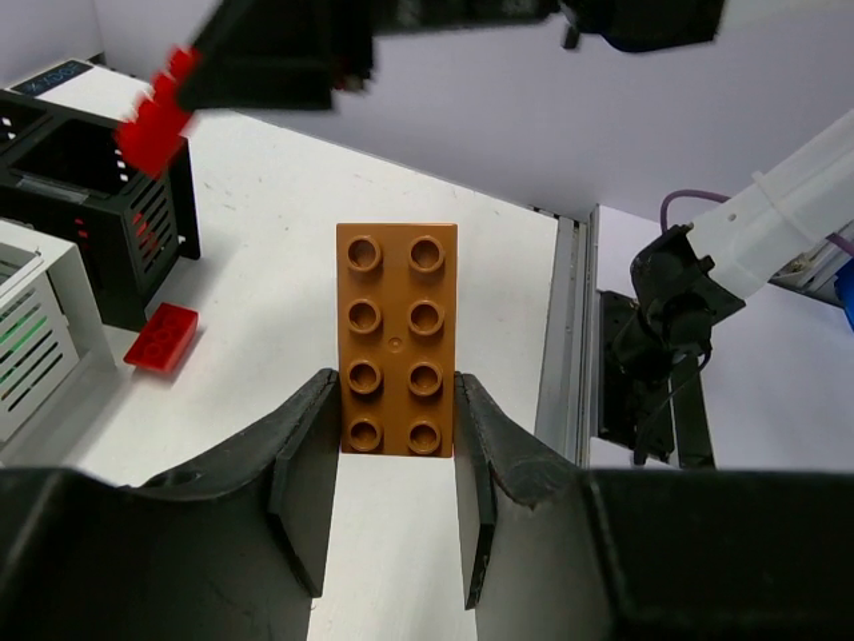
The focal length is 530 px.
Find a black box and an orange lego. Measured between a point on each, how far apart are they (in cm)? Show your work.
Black box: at (70, 187), depth ≈ 35.4 cm
Orange lego: at (395, 267), depth ≈ 13.5 cm
Difference across the image ≈ 24.4 cm
Depth difference = 35.4 - 13.5 = 21.9 cm
Distance = √(difference across the image² + depth difference²) = √(24.4² + 21.9²) = 32.8 cm
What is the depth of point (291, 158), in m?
0.661
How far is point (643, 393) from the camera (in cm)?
51.1
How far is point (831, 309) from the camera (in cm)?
70.4
